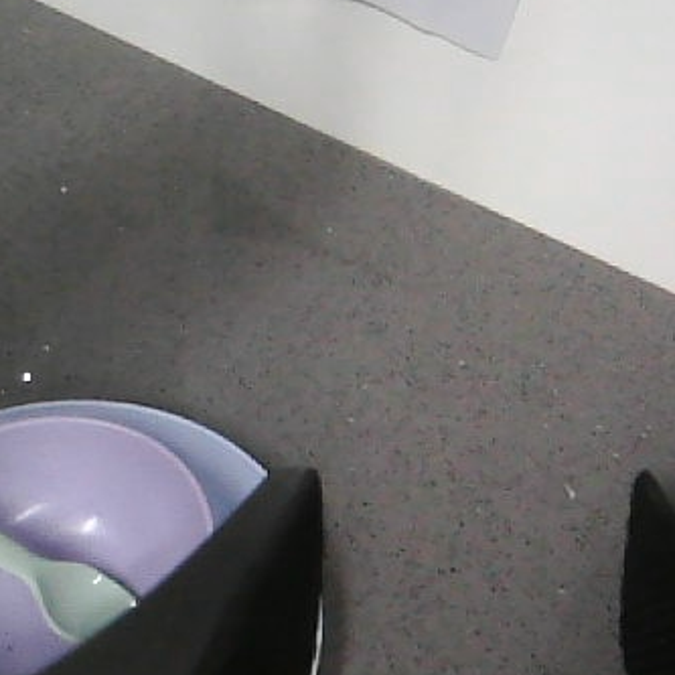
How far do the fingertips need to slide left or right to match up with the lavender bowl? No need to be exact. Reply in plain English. The left/right displacement of the lavender bowl relative to the tool tip is 185 mm to the left.
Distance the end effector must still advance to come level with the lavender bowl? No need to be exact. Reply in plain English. Along where the gripper points, the separation between its tips and the lavender bowl is 306 mm.
